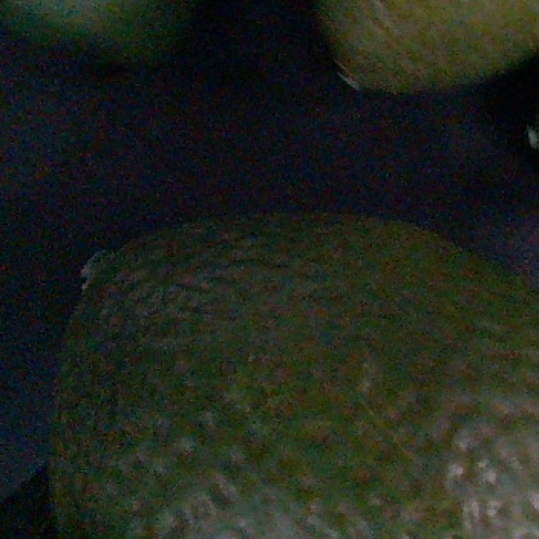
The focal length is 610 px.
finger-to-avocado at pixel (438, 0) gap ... 7.3 cm
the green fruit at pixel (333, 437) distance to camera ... 5.6 cm
